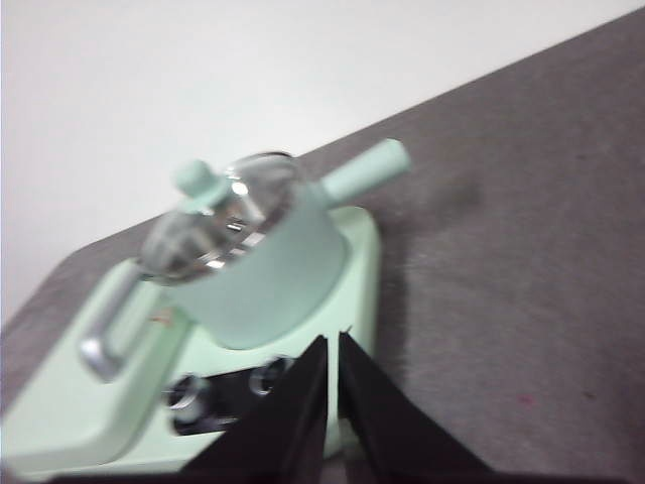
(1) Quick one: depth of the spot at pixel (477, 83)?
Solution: 67cm
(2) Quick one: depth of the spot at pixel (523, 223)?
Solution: 41cm
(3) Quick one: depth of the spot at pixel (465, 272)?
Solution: 40cm
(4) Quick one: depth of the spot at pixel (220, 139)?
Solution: 81cm
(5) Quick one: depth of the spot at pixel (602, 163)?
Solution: 42cm
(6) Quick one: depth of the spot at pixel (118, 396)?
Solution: 36cm
